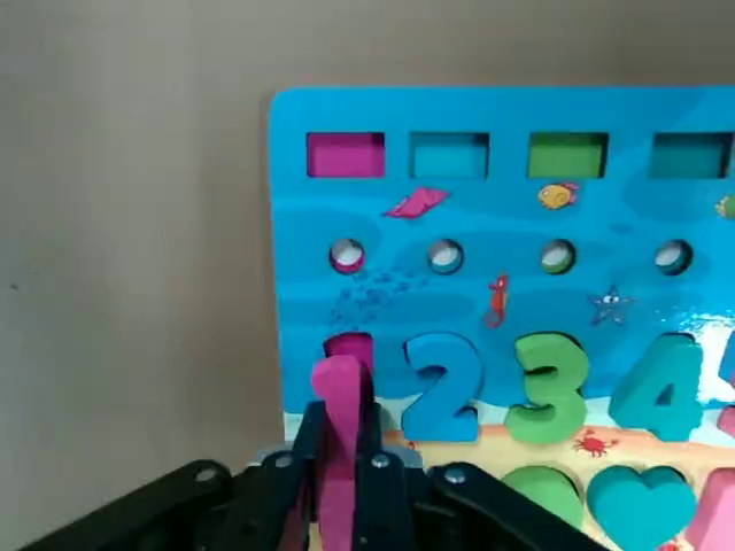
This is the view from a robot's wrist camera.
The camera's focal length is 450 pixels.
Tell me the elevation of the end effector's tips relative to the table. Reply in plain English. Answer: The drop is 19 mm.
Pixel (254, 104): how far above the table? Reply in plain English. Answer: It's 0 mm up.
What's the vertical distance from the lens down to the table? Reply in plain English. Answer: The camera is at 158 mm.
